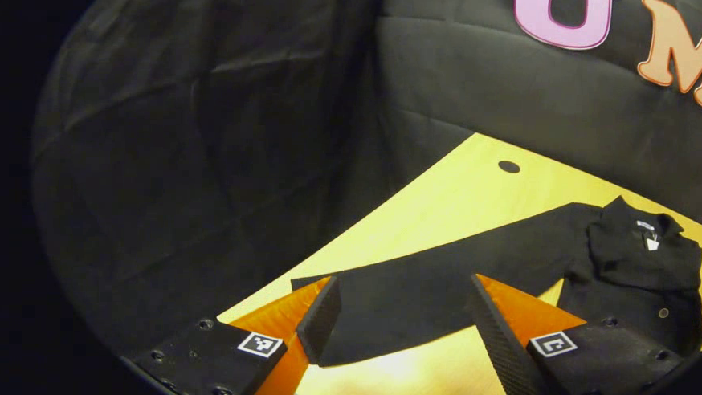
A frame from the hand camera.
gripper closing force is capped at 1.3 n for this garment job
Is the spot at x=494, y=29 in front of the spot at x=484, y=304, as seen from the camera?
nope
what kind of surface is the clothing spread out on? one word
table
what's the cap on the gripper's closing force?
1.3 n
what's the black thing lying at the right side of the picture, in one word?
jacket
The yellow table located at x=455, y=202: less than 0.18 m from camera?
nope
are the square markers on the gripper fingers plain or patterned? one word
patterned
